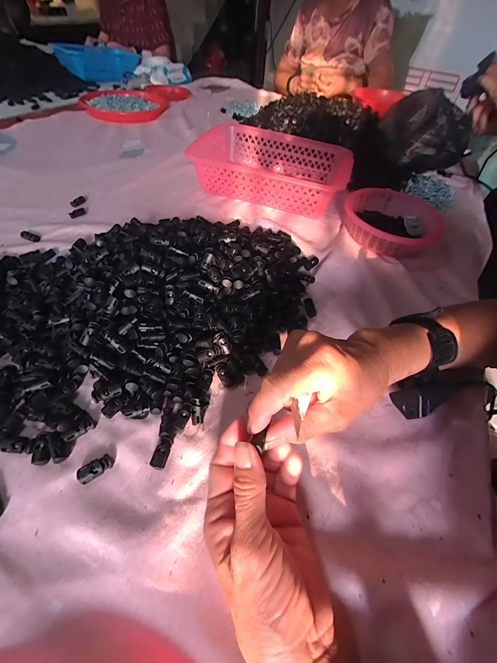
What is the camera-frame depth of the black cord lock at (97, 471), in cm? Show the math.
Edge pixels: (77, 479), (113, 458)
True span across the view ≈ 3.7 cm
Span in the image = √((113 − 77)² + (479 − 458)²) = 42 px
Focal length ≈ 270 px
Depth = focal length × true span ÷ span in the image = 270 × 3.7 ÷ 42 = 23.8 cm
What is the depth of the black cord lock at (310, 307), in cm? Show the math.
Edge pixels: (306, 297), (312, 318)
True span across the view ≈ 3.0 cm
Span in the image = √((312 − 306)² + (318 − 297)²) = 22 px
Depth = focal length × true span ÷ span in the image = 270 × 3.0 ÷ 22 = 36.8 cm
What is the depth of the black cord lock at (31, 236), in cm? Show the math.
Edge pixels: (20, 233), (40, 239)
True span across the view ≈ 3.5 cm
Span in the image = √((40 − 20)² + (239 − 233)²) = 21 px
Depth = focal length × true span ÷ span in the image = 270 × 3.5 ÷ 21 = 45.0 cm
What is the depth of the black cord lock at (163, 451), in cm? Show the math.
Edge pixels: (171, 432), (157, 469)
True span across the view ≈ 3.7 cm
Span in the image = √((171 − 157)² + (469 − 432)²) = 40 px
Depth = focal length × true span ÷ span in the image = 270 × 3.7 ÷ 40 = 25.0 cm
